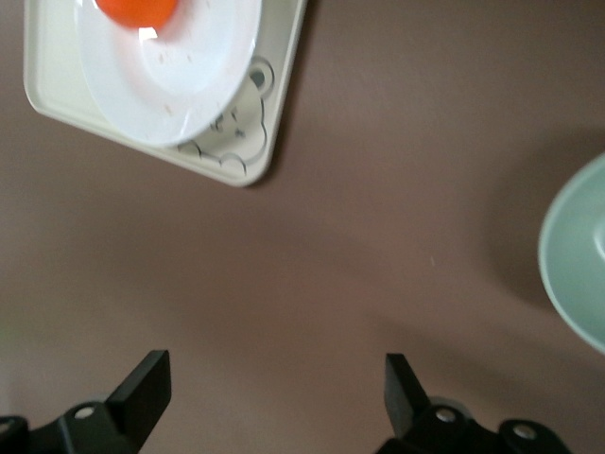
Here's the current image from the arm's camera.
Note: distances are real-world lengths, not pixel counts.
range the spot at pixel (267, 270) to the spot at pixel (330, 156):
5 inches
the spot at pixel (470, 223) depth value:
10 inches
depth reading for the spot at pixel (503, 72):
10 inches
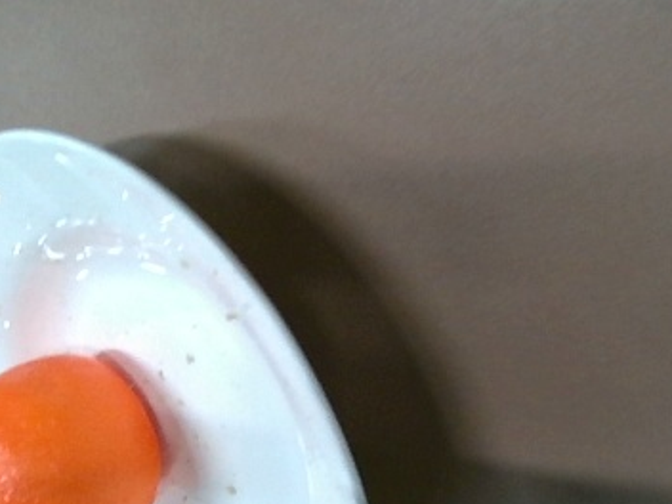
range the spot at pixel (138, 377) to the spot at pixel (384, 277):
5 inches
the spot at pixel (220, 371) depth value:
10 inches
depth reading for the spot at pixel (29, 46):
11 inches
